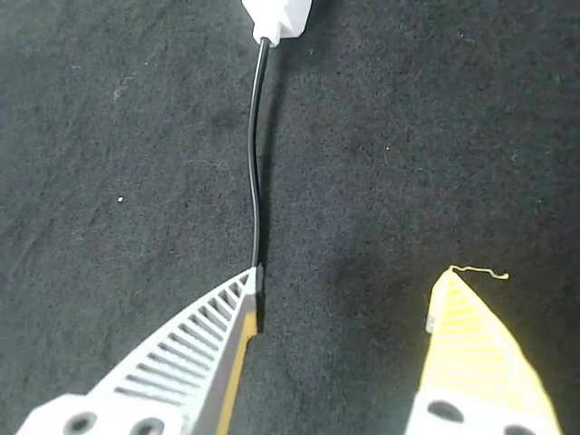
What's the camera depth reading for pixel (228, 231)? Use centimeters. A rough figure will do.
=> 18 centimeters
Along the optical axis, what's the offset from pixel (506, 399) to pixel (378, 210)? Use centimeters. A rough figure will do.
=> 8 centimeters
Let me know the depth of pixel (125, 161). Use centimeters. A rough figure will do.
=> 19 centimeters
